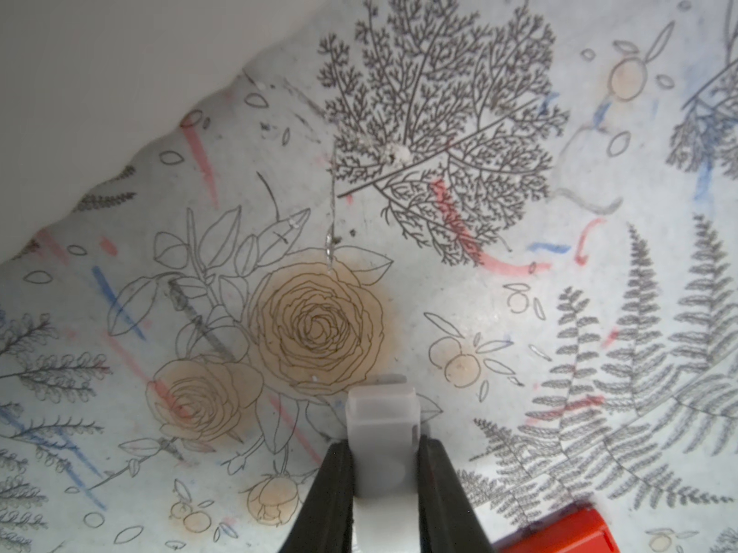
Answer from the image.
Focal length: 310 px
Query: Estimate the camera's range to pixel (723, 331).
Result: 0.083 m
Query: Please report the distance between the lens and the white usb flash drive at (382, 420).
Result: 0.084 m
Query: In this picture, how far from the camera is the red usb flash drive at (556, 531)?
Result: 0.099 m
